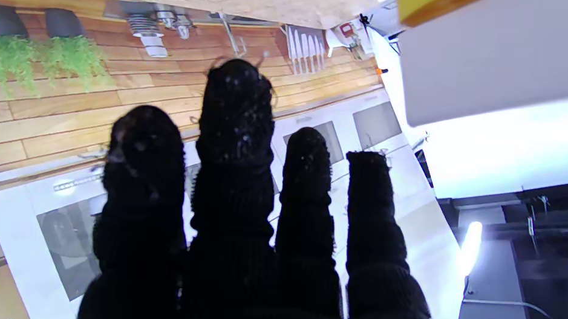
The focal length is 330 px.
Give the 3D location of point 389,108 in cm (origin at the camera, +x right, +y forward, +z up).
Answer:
(38.5, 119.9, 18.7)

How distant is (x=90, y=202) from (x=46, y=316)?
5.98 inches

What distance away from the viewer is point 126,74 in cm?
58.2

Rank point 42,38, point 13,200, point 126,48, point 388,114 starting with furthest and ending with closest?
point 388,114 → point 126,48 → point 42,38 → point 13,200

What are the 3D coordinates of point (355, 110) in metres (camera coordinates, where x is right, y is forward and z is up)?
(0.235, 1.086, 0.163)

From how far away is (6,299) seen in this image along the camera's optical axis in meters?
0.395

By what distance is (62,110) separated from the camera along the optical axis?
0.490 m

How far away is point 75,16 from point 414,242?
1086mm

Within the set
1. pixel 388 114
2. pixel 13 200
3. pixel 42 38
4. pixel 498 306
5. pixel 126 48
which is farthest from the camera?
pixel 498 306

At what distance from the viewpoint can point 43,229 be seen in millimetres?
438

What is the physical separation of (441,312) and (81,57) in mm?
1230

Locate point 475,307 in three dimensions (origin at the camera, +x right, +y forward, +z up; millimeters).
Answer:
(1736, 3035, -1338)

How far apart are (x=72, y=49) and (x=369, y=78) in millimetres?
933

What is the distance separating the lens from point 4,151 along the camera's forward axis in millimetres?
428

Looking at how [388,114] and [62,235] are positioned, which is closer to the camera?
[62,235]

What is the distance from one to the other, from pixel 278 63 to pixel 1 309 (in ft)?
2.474

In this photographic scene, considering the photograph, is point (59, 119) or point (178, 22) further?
point (178, 22)

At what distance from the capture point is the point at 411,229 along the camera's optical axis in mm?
1104

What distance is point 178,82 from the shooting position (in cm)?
66.2

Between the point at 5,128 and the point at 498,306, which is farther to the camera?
the point at 498,306

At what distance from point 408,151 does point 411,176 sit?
0.303 feet

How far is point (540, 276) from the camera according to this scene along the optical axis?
9.686 ft

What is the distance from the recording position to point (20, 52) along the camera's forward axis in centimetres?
46.8
